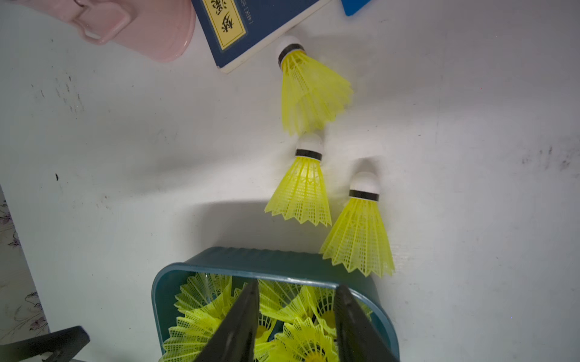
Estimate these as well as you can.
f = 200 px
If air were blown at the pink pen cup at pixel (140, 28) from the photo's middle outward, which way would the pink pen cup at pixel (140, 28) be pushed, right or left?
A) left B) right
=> A)
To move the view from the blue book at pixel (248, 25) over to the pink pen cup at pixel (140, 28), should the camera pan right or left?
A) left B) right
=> A)
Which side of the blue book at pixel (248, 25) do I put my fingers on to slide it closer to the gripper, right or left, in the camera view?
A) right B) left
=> B)
